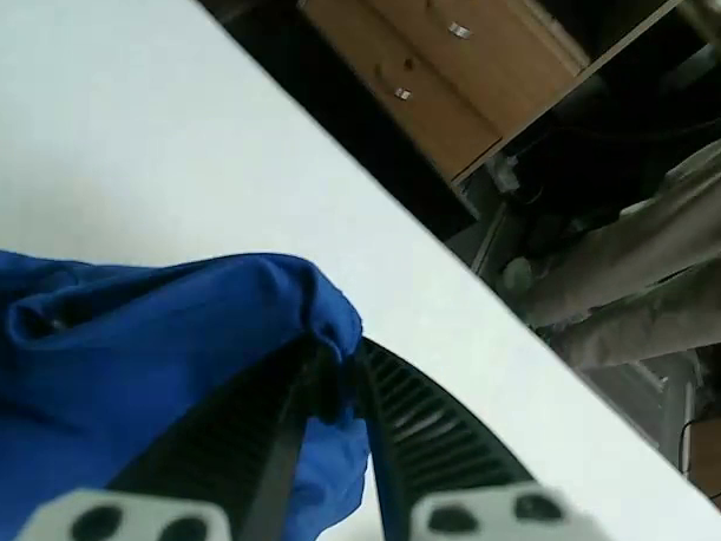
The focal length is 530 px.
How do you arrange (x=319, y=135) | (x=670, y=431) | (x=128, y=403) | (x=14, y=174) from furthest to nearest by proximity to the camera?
(x=670, y=431) > (x=319, y=135) > (x=14, y=174) > (x=128, y=403)

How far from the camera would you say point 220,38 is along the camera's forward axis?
0.38 m

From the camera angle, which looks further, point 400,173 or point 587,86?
point 587,86

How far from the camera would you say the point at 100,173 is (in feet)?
0.96

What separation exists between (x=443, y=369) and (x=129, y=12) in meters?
0.31

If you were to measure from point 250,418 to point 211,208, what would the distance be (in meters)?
0.23

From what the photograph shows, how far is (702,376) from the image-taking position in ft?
6.54

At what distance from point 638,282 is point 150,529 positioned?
4.058 feet

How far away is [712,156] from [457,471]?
1.12m

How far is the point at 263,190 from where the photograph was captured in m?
0.34

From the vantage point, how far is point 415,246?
394mm

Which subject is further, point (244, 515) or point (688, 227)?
point (688, 227)

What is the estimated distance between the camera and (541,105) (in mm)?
1001

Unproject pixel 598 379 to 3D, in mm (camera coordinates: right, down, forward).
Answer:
(752, 344, 1673)

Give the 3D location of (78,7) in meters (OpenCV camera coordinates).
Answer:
(-0.172, -0.160, 0.327)

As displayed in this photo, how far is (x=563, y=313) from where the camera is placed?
4.381 feet

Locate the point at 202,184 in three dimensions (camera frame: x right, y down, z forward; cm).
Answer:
(-9.5, -5.1, 32.2)

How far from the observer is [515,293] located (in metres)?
1.55

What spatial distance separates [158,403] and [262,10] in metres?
1.62

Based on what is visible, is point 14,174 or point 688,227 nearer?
point 14,174

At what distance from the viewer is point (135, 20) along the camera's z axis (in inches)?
13.64

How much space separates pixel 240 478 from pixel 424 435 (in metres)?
0.03

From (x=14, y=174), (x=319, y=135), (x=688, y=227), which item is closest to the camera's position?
(x=14, y=174)
